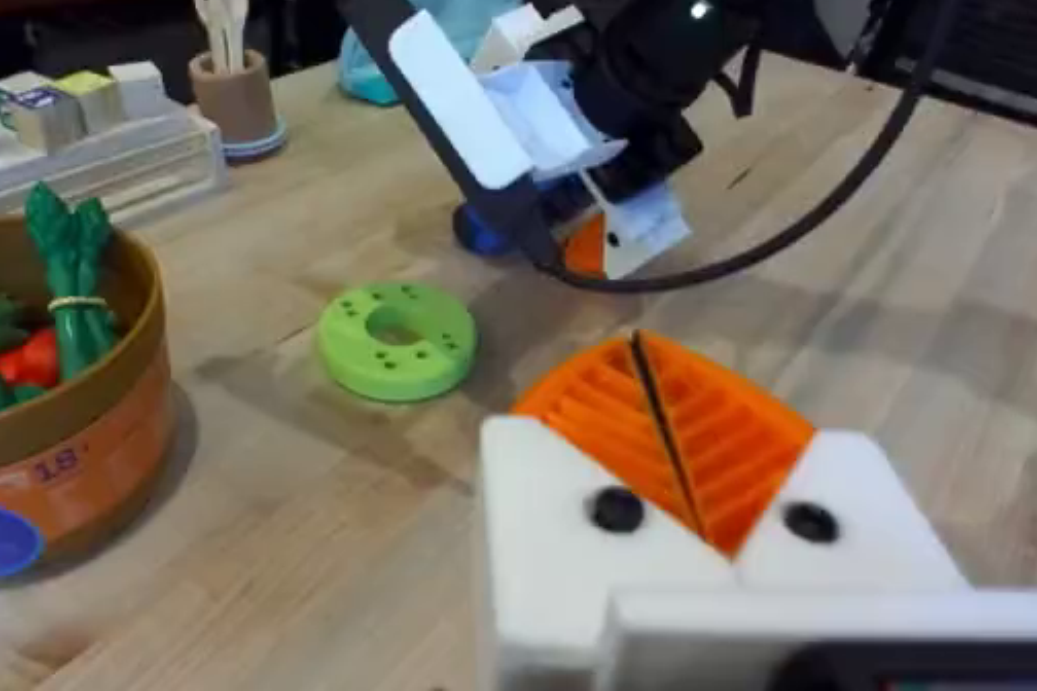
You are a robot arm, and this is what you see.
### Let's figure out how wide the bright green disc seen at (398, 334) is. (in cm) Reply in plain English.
The true width of the bright green disc seen at (398, 334) is 8.6 cm.

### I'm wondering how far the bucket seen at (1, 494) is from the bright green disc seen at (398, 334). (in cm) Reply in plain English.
The estimated distance from the bucket seen at (1, 494) to the bright green disc seen at (398, 334) is 22.0 cm.

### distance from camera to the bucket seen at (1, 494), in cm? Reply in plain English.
The bucket seen at (1, 494) is at a depth of 26.6 cm.

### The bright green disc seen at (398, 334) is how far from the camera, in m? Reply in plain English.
From the viewpoint of this photo, the bright green disc seen at (398, 334) is 0.434 m away.

